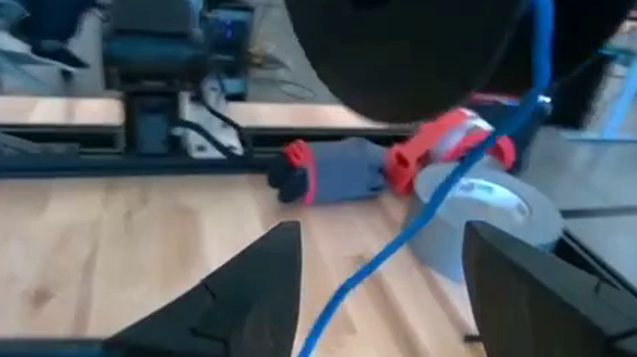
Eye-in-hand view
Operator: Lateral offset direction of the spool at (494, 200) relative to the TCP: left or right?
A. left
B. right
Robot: B
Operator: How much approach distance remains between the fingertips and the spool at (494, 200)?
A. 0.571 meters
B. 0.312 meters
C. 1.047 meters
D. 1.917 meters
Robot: B
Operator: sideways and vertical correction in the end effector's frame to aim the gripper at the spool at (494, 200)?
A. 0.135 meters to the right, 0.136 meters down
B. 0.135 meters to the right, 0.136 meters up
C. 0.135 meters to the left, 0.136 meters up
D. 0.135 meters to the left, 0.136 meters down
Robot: A
